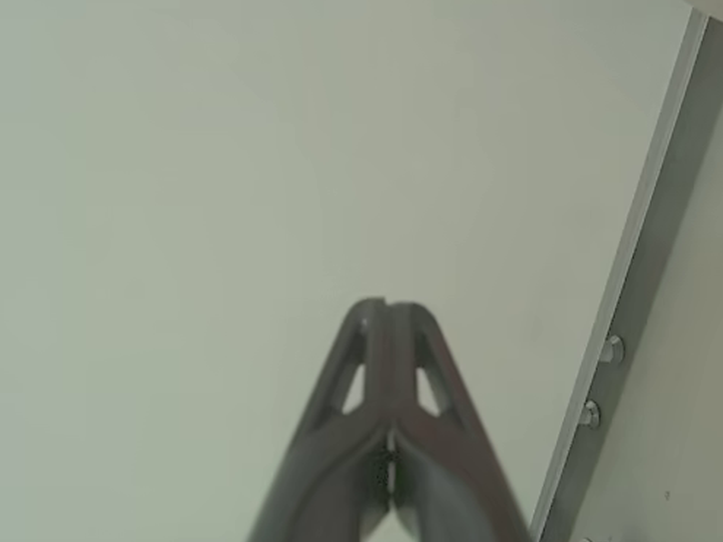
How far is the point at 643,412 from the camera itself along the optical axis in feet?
2.766

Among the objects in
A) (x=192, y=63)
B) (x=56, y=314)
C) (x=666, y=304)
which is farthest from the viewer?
(x=666, y=304)

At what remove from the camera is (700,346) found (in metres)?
0.747

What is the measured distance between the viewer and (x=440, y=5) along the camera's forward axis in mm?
625

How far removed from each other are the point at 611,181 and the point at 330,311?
31.6 cm

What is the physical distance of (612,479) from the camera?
90.1cm

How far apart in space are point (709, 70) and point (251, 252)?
0.483 m

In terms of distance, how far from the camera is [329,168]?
2.239ft

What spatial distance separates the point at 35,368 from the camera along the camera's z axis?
0.738 meters

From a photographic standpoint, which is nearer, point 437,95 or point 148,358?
point 437,95

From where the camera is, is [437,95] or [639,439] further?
[639,439]

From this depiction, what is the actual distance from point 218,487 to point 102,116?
17.68 inches

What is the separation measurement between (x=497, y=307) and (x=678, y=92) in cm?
28.1

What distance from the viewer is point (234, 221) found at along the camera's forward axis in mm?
694

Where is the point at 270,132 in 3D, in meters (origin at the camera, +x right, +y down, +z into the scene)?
(-0.083, -0.127, 0.659)

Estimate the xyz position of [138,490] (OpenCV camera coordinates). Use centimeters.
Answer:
(-25.8, 25.3, 83.1)

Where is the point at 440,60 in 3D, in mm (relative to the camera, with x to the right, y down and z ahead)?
(71, -190, 647)

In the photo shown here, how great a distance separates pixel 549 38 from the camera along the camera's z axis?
649 millimetres

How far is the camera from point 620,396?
2.941 feet

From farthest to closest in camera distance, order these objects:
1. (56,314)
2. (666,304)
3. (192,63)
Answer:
(666,304) > (56,314) > (192,63)

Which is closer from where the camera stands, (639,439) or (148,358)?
(148,358)

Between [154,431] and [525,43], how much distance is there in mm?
559

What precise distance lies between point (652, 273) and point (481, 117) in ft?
1.028
